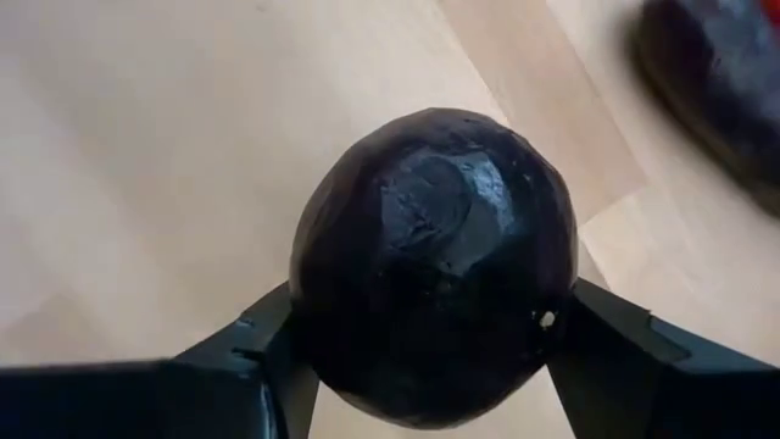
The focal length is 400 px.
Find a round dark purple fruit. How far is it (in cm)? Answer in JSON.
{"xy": [433, 261], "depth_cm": 7.3}
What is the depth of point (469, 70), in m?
0.203
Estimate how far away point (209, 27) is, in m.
0.197
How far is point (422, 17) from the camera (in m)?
0.200
